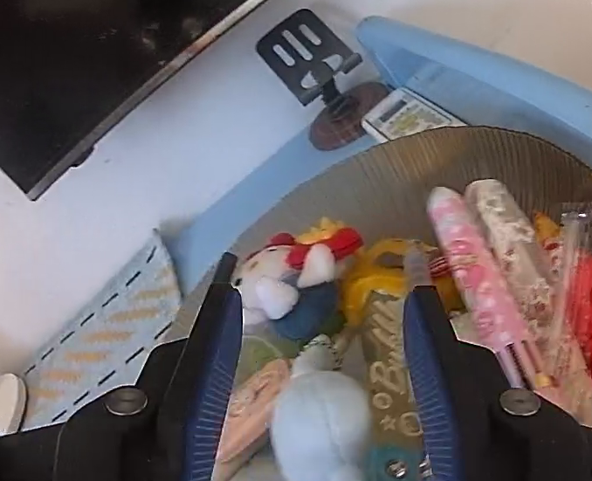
Input: Depth reading at pixel (556, 55)? Report lengths in meters. Leave out the unit.
Output: 0.598
Input: What's the distance from my viewpoint to pixel (382, 6)? Report lengths in meters. Leave out the unit.
Output: 0.517
Input: Find the distance between pixel (173, 99) and the camera. Report lengths in meters. Leave out the unit.
Output: 0.522
Input: how far between pixel (173, 99) and pixel (40, 11)
Report lengths in meters. Leave out the unit.
Output: 0.182
Input: Along the viewing direction, how far away is pixel (55, 35)? Report lengths in meters. Leave out the unit.
Output: 0.372
Input: What depth does the camera see pixel (40, 11) at? Report lengths in meters. Leave out the unit.
Output: 0.360
Input: camera to pixel (283, 242) distance pls
Report lengths in meters. Leave out the unit.
Output: 0.300
Input: Find the depth of pixel (335, 324). Report lengths in meters. Leave out the unit.
Output: 0.249
